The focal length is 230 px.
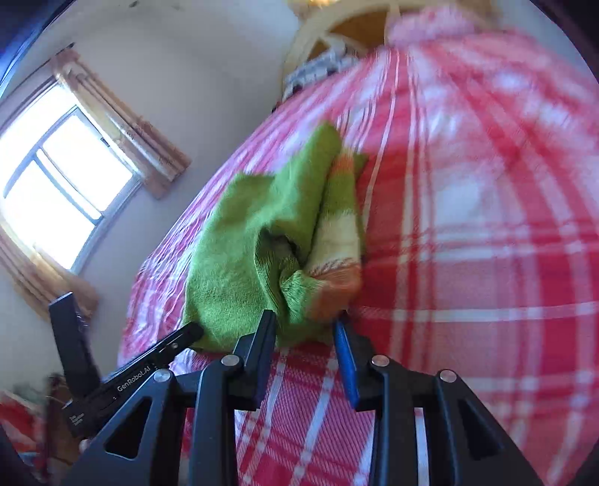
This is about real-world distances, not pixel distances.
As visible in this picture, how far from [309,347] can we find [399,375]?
79mm

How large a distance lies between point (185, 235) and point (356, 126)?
1.510ft

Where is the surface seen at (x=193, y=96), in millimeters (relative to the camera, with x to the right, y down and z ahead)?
(-934, -1412, 1475)

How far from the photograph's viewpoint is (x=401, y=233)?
13.7 centimetres

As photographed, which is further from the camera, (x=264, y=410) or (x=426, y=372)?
(x=264, y=410)

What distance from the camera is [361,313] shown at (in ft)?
0.408

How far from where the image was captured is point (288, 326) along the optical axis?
116 mm

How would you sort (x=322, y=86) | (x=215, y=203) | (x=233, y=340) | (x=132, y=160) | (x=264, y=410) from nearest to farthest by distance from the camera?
(x=264, y=410) → (x=233, y=340) → (x=215, y=203) → (x=322, y=86) → (x=132, y=160)

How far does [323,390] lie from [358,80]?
0.833 metres

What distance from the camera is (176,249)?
19.86 inches

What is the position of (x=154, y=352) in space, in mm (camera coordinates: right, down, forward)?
(-103, 67, 129)

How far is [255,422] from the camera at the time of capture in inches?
4.93

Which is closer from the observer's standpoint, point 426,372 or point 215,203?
point 426,372

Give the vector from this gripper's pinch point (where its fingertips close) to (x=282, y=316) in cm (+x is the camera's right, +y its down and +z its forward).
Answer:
(-1.1, -0.6, -1.3)

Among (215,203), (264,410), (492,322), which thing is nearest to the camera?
(492,322)

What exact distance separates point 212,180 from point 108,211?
1.006 metres

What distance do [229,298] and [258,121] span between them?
7.512ft

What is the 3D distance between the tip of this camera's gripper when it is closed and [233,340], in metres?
0.056

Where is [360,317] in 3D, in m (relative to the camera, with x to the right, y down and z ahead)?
(0.034, 0.034, 0.124)

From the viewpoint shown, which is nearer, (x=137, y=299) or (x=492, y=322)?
(x=492, y=322)

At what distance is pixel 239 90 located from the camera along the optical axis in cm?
171.6

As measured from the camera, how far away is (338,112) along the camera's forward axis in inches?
16.61

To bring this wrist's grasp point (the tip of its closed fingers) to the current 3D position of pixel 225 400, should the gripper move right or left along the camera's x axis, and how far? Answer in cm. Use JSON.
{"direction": "left", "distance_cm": 2.2}

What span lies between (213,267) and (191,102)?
6.642ft

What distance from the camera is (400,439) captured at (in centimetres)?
3.9

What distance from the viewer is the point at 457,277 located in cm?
9.8

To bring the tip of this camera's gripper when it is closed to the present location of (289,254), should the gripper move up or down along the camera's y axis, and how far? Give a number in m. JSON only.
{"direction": "up", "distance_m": 0.038}
